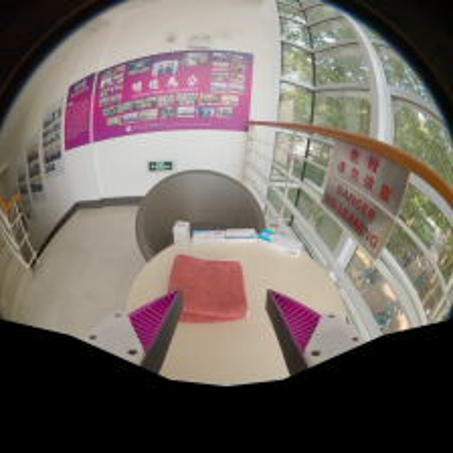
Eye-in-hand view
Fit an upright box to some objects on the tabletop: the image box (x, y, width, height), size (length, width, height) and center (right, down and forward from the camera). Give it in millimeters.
1. red cloth: [168, 255, 81, 69]; [181, 167, 48]; [-49, 153, 411] mm

